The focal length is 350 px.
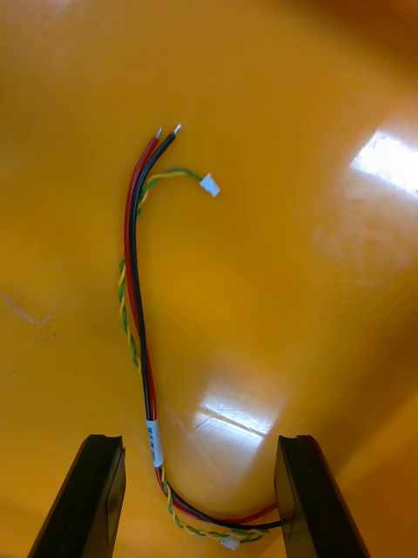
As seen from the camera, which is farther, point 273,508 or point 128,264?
point 273,508

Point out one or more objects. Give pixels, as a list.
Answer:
- red-yellow cable [131, 289]

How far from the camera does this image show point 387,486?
0.128m

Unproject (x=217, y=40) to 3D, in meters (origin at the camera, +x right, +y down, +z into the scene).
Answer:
(0.004, -0.063, 0.089)

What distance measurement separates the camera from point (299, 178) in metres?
0.101

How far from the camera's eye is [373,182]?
0.332ft

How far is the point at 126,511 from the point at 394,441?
0.394 feet

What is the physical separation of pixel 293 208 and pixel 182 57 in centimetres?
5.2

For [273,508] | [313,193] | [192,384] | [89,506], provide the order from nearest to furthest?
1. [89,506]
2. [313,193]
3. [192,384]
4. [273,508]

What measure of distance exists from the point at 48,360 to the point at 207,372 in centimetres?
6.0

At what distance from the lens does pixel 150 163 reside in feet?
0.330

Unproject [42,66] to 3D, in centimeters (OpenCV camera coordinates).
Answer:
(-4.4, -5.8, 9.3)

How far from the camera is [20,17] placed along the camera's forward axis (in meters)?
0.089

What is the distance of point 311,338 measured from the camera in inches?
4.75

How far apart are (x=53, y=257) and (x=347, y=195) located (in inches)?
3.73

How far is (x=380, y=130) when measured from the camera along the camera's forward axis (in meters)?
0.096

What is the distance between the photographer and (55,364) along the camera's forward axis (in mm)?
128

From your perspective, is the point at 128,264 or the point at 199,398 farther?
the point at 199,398
